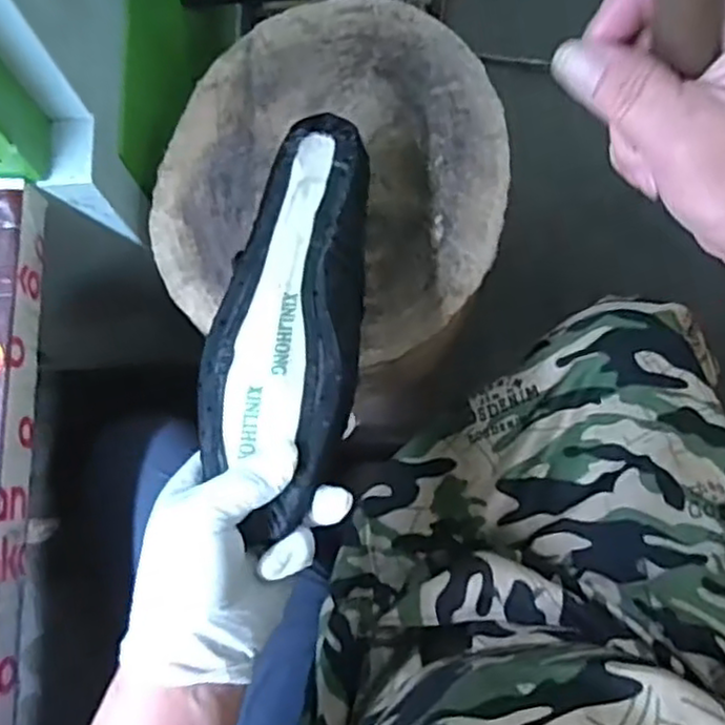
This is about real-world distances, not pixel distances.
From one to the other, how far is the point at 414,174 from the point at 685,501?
326 mm

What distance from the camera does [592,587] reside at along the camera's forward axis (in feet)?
1.815

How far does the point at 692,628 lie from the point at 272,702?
0.302m

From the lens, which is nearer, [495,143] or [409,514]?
[495,143]

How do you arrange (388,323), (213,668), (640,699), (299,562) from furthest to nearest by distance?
(388,323) → (299,562) → (213,668) → (640,699)

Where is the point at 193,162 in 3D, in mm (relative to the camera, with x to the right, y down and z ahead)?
(-138, -164, 591)

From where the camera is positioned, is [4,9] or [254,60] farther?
[254,60]

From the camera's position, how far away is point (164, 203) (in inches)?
23.01

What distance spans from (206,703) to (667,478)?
0.384m

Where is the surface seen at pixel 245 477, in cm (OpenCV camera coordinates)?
(-6.2, 6.0, 38.5)

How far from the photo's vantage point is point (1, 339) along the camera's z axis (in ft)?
1.562

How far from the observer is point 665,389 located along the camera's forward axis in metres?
0.608

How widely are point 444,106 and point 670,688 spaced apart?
43.6 cm

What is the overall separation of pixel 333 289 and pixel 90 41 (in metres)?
0.269

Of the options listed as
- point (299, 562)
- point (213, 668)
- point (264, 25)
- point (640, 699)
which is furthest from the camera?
point (264, 25)

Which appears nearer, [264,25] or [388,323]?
[388,323]

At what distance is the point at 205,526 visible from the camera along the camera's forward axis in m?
0.368

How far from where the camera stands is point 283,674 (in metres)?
0.562

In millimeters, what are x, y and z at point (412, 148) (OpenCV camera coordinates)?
(39, -171, 579)

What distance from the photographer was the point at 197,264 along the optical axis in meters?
0.568

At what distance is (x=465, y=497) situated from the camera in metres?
0.670

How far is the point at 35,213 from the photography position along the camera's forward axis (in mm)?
513

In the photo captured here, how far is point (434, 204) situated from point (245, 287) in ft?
0.622
